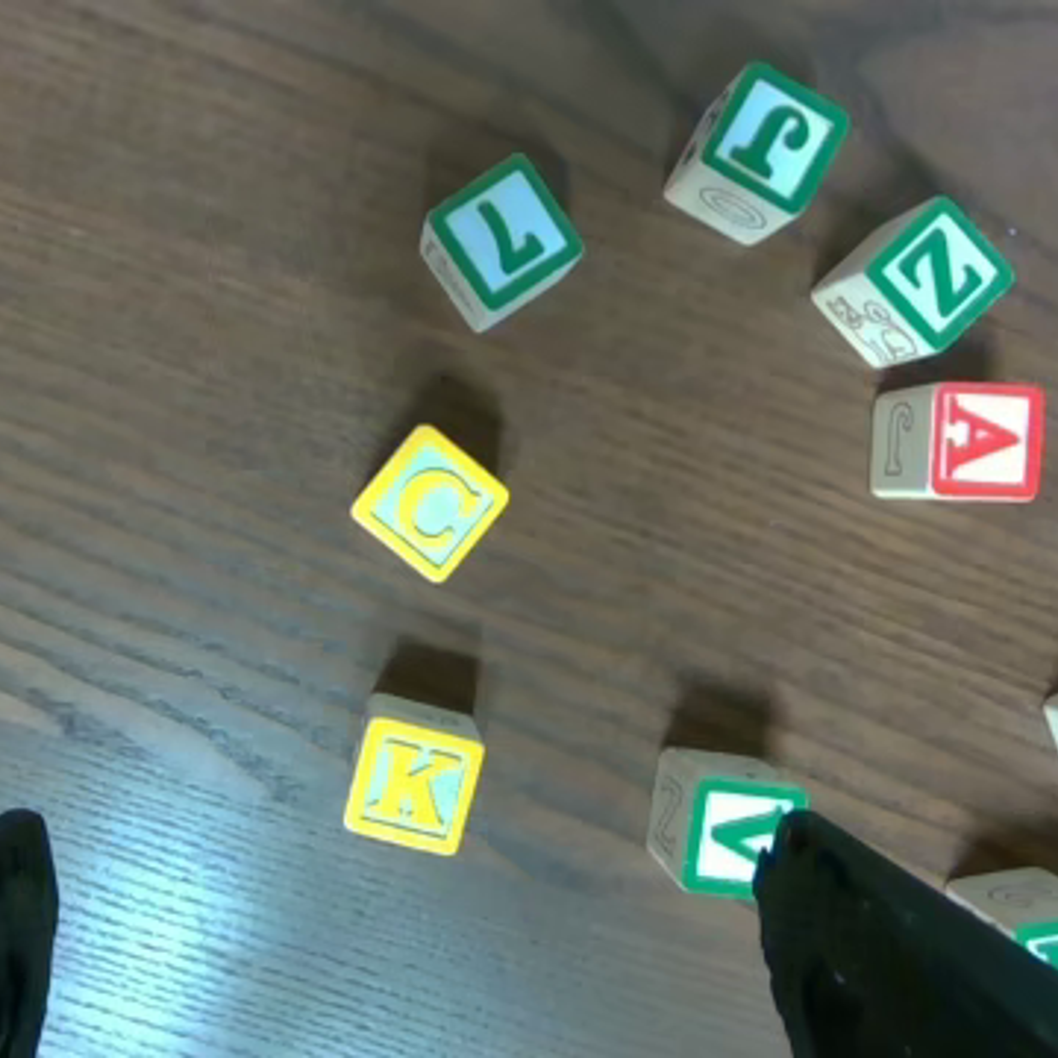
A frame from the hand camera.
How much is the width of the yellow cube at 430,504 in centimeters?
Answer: Roughly 3.0 centimeters.
